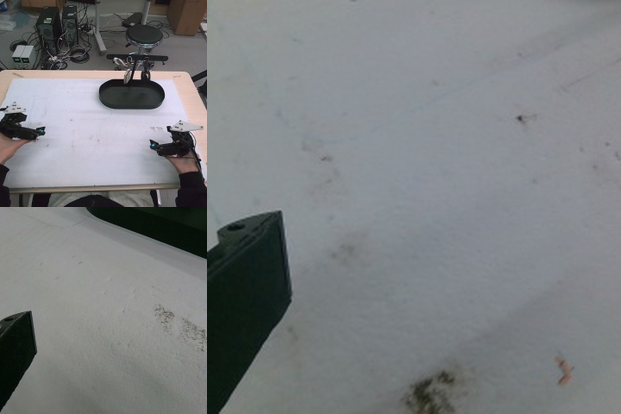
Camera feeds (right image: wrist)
**Question:** Can you tell how far the spot at (x=483, y=213) is from the camera? Reply in plain English.
**Answer:** The image puts the spot at (x=483, y=213) at a depth of 7.4 in.

**Question:** please estimate depth for the brownish stain @ (x=430, y=392)
Reply in plain English.
**Answer:** The brownish stain @ (x=430, y=392) has a depth from the camera of 5.9 in.

**Question:** Which of these two is further from the camera: the spot at (x=316, y=193), the spot at (x=395, y=350)? Reply in plain English.
**Answer:** Comparing the spot at (x=395, y=350) and the spot at (x=316, y=193), the more distant object is the spot at (x=316, y=193).

**Question:** Quick check: how far is the brownish stain @ (x=430, y=392) from the spot at (x=349, y=135)? Reply in plain English.
**Answer:** The distance of the brownish stain @ (x=430, y=392) from the spot at (x=349, y=135) is about 5.4 in.

